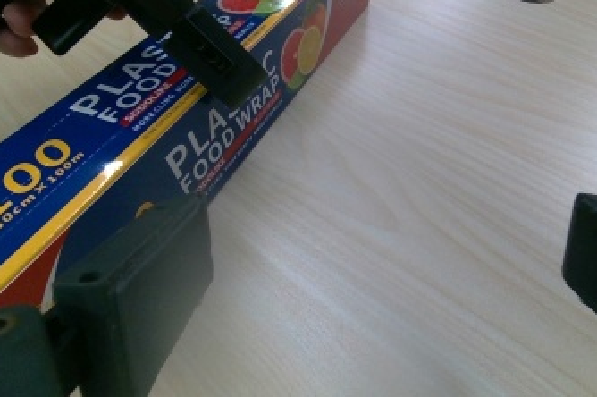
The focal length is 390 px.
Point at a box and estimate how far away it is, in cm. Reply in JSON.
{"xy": [138, 142], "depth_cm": 14.5}
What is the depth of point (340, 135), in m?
0.221
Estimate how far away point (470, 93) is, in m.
0.245
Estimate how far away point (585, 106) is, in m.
0.240
